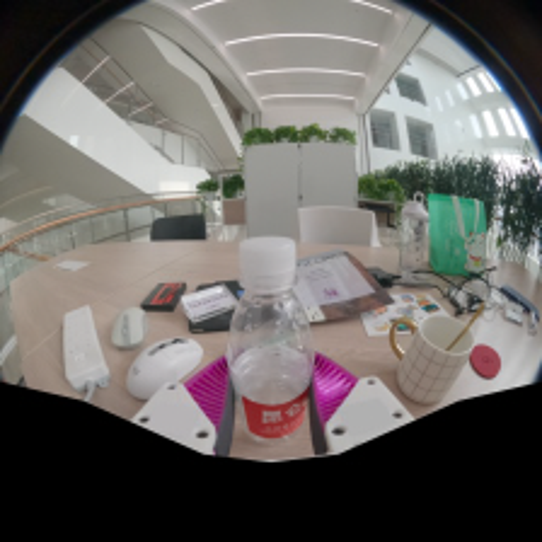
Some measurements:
Query: Locate a bottle and estimate the distance from the camera (centimetres). If it isn't there, say n/a.
Result: (x=269, y=339), 9.7 cm
Query: The spot at (x=97, y=325) and the spot at (x=221, y=204): which is further from the camera?
Result: The spot at (x=221, y=204) is the farther one.
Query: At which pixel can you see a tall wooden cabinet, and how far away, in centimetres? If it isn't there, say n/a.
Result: n/a
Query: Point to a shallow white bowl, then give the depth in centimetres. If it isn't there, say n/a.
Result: n/a
Query: Report the depth value at the spot at (x=427, y=398). In centimetres, please.
Result: Approximately 14.4 cm.
Query: At which pixel can you see a small box, and how far away, in centimetres? If it isn't there, say n/a.
Result: (x=211, y=306), 35.9 cm
Query: For this image, determine the depth of the mug. In centimetres, please. If it isn't there, say n/a.
Result: That's 13.9 cm.
